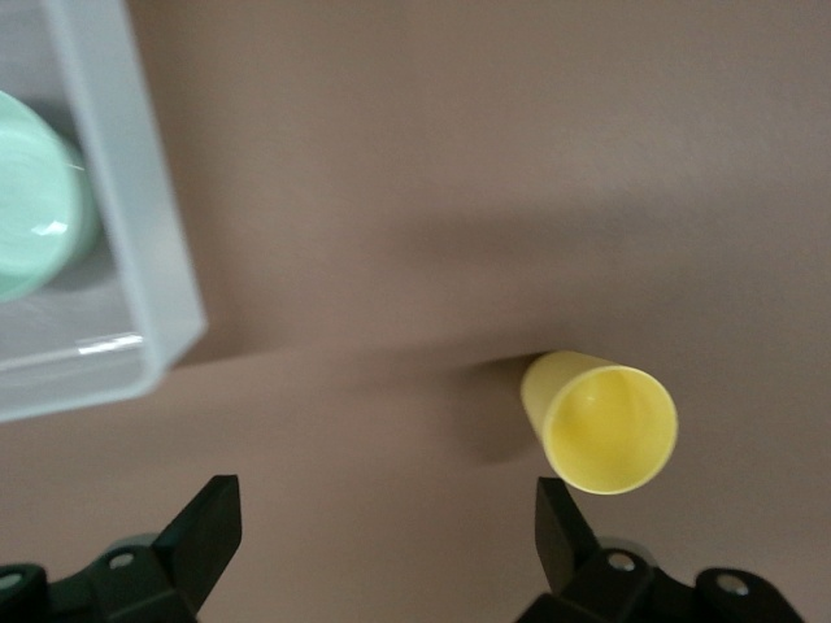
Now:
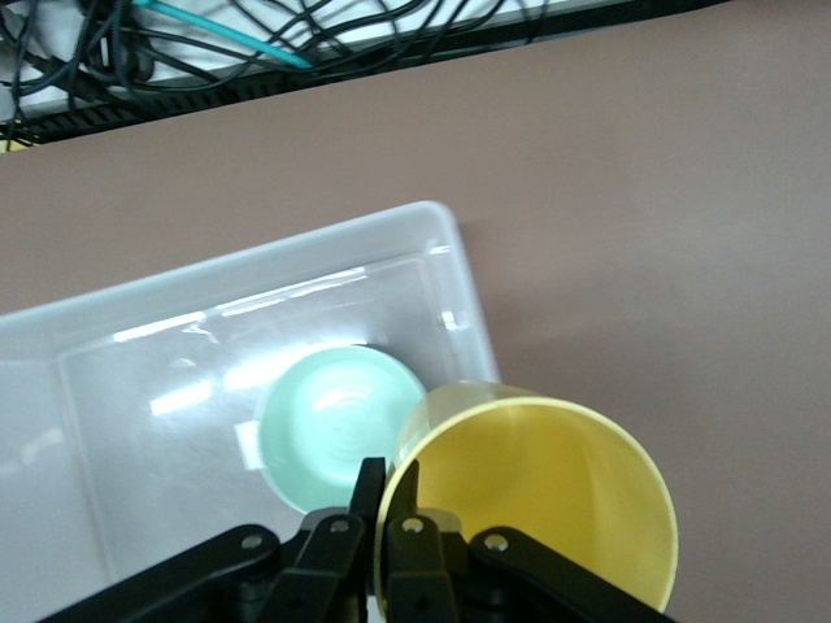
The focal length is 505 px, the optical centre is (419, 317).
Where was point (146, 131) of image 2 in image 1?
out of view
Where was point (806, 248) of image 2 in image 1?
[610, 47]
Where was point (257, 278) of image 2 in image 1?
out of view
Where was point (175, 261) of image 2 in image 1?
out of view
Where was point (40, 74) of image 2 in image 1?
out of view
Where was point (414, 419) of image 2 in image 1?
moved
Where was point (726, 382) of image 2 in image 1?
[488, 201]
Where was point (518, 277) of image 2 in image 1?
[242, 38]
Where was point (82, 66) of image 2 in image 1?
out of view
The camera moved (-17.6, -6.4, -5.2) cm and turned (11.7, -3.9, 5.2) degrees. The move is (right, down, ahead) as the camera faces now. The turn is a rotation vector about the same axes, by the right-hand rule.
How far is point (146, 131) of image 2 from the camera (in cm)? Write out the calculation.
Match in image 1: out of view, so can't triangulate
Estimated depth ≈ 39.3 cm
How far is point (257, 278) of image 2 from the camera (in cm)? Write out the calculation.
Match in image 1: out of view, so can't triangulate
Estimated depth ≈ 34.6 cm
